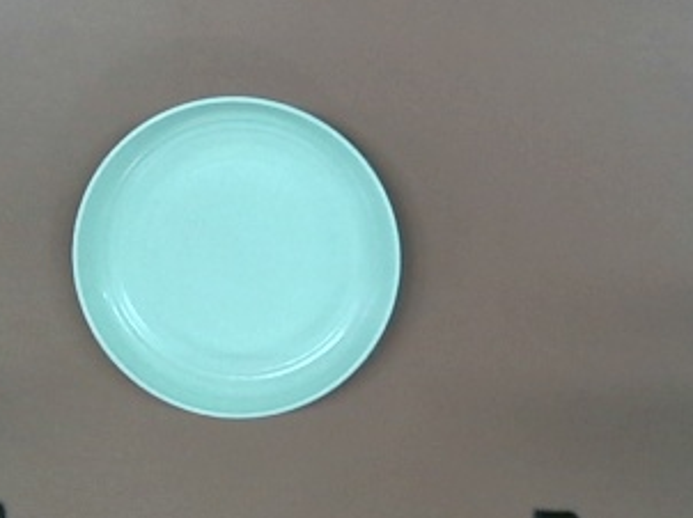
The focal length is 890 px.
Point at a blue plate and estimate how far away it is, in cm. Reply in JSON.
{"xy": [235, 255], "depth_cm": 55.7}
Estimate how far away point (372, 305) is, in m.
0.549
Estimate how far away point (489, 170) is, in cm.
55.0
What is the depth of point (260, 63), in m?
0.545
